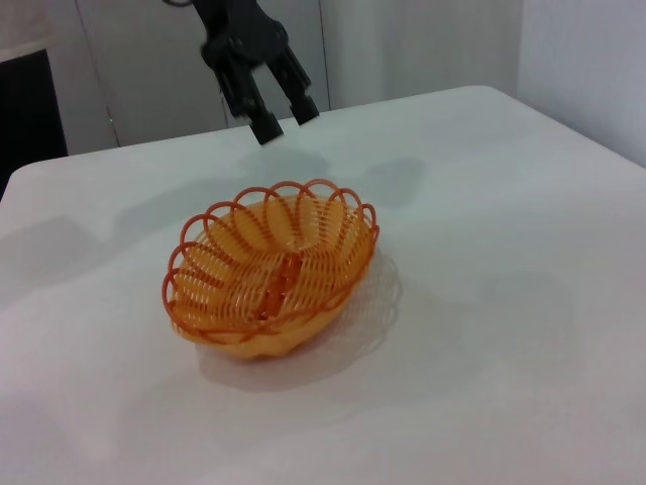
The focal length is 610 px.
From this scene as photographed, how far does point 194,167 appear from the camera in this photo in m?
0.682

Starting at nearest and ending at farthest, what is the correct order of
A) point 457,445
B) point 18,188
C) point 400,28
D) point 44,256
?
point 457,445
point 44,256
point 18,188
point 400,28

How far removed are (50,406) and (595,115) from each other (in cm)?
62.7

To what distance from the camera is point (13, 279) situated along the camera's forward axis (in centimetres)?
50.8

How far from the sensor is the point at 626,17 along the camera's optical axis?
62.9cm

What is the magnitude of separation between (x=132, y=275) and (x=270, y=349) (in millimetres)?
184

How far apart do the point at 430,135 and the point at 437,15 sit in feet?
1.746

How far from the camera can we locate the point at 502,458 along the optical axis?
0.330 metres

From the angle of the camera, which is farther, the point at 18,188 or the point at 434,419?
the point at 18,188

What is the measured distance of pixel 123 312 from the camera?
45.9 cm

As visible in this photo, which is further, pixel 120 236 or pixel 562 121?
pixel 562 121

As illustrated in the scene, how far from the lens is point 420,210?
22.33 inches

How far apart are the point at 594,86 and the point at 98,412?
2.016ft

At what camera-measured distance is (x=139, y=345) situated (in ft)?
1.398

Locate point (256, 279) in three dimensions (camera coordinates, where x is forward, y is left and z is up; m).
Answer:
(0.471, 0.056, -0.027)

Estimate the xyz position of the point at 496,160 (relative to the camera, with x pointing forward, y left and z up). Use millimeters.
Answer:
(651, -176, 89)

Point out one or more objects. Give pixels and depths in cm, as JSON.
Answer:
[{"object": "basket", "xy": [272, 267], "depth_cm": 48.4}]

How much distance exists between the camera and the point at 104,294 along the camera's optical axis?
0.482 meters
